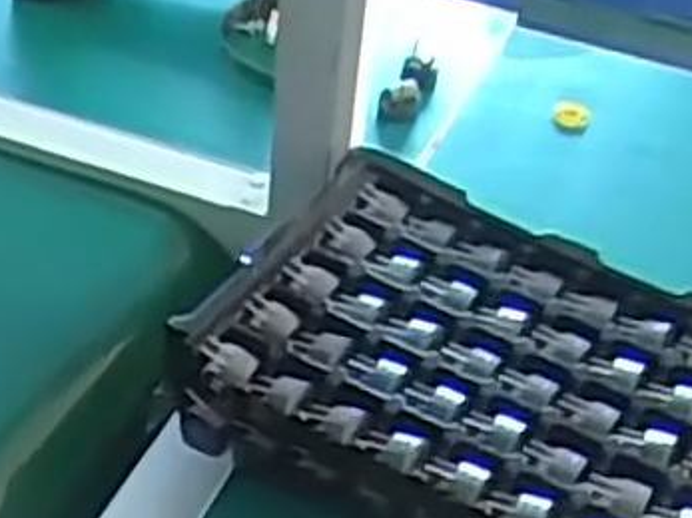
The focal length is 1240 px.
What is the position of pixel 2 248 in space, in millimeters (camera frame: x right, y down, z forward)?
(-244, -8, 881)

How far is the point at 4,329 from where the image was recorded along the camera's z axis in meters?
0.921

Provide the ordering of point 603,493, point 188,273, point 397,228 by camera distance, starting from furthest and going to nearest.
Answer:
point 188,273 → point 397,228 → point 603,493

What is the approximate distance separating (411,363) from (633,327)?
0.395 feet

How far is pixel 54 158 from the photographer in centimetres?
84.6

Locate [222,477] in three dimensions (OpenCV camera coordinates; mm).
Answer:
(-64, 113, 636)

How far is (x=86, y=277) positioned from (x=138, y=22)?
0.696 feet

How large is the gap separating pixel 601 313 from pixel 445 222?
10.5 cm

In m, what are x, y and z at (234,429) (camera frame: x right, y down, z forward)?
(-0.057, 0.086, 0.622)

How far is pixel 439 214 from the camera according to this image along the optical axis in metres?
0.720

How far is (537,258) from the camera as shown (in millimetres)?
691

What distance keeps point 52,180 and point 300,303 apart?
26.9 cm

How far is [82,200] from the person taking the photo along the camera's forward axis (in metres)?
0.839

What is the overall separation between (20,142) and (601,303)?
1.370 feet

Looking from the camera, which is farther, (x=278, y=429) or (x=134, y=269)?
(x=134, y=269)

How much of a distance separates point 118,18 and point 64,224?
0.647 feet

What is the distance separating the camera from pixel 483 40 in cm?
106.2

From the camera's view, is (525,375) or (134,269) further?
(134,269)

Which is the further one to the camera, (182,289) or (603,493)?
(182,289)

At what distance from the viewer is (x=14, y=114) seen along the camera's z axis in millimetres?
871

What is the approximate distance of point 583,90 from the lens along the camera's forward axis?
95.8 centimetres

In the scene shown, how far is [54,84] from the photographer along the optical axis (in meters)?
0.948

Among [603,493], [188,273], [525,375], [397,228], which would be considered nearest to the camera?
[603,493]
